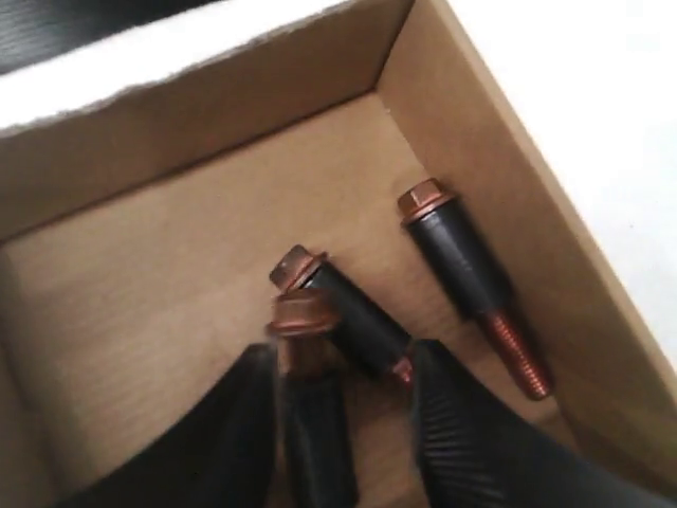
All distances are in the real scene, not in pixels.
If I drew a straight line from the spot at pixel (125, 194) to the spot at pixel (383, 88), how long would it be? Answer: approximately 92 mm
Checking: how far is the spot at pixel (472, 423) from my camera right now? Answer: approximately 81 mm
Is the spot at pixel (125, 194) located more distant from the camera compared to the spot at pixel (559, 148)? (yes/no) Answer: no
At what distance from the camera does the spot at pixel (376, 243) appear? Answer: approximately 172 mm
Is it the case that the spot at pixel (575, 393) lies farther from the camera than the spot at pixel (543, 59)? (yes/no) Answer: no
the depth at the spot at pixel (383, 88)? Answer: approximately 182 mm
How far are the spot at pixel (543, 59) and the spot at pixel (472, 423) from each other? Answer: approximately 160 mm
